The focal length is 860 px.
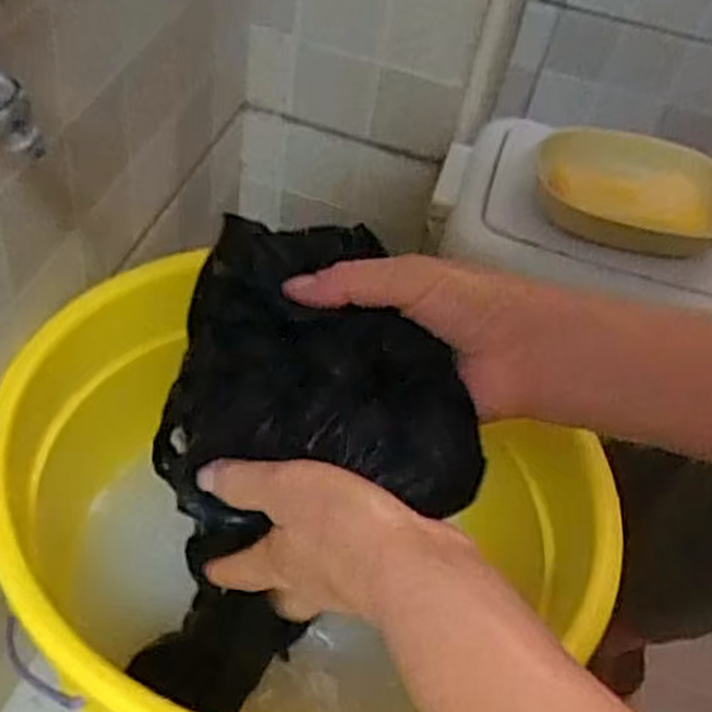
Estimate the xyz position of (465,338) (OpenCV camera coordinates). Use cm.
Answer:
(4.6, -0.7, 37.5)

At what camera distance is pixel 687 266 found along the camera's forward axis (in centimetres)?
63.9

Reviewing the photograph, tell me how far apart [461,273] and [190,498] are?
0.520 feet

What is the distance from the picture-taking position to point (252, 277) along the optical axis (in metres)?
0.376

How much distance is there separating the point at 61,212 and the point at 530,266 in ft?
1.095

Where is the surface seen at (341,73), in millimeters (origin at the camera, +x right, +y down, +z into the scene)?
(-15, -240, 758)

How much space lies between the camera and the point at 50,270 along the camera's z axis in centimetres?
53.4

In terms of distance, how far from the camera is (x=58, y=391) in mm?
526

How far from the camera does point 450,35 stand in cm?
72.3

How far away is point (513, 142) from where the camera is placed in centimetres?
72.8

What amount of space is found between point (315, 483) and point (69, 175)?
0.294m

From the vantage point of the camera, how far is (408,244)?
33.45 inches

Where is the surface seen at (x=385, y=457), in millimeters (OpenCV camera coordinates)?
(12, 44, 365)

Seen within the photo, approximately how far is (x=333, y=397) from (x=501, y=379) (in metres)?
0.074

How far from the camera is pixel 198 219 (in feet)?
2.764

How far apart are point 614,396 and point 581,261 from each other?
288 millimetres

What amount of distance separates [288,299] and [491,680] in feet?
0.595

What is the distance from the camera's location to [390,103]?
0.769 meters
